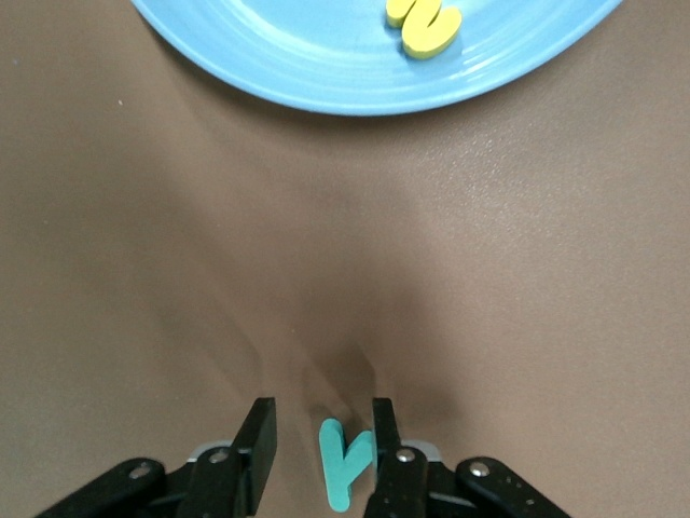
The blue plate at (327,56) is located 13.7 cm from the end effector's fingertips.
